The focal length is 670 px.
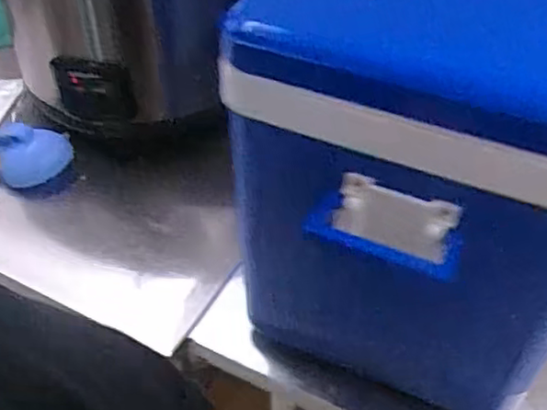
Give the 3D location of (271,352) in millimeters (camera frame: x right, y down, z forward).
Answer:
(-2, 164, 745)

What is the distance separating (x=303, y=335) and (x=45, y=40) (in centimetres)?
52.2

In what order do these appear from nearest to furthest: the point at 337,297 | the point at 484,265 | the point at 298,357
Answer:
the point at 484,265 < the point at 337,297 < the point at 298,357

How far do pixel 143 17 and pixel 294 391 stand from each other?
0.486 m

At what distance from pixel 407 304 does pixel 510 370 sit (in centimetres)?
10.7

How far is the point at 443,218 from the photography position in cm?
46.9

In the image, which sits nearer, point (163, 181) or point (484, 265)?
point (484, 265)

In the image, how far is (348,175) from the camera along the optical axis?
0.491 meters

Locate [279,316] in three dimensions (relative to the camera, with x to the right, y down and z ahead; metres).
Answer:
(0.006, 0.118, 0.704)

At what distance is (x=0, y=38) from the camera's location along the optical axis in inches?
49.76

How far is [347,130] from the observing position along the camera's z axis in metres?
0.469

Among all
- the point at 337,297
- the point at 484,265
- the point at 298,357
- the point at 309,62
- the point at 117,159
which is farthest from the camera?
the point at 117,159

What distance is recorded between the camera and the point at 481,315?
1.859 ft

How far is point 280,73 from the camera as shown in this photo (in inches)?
18.46

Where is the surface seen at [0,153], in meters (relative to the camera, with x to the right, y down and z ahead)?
(-0.373, -0.071, 0.909)

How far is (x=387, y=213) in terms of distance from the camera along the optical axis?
485mm

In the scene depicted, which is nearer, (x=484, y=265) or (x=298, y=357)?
(x=484, y=265)

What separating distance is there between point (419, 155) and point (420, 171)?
0.013 metres

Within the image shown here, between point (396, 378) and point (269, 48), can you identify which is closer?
point (269, 48)

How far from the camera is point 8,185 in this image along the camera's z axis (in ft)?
3.005

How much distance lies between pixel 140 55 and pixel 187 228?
23.3 cm

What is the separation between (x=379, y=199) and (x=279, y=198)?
0.115 meters

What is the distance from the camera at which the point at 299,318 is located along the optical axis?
690 mm
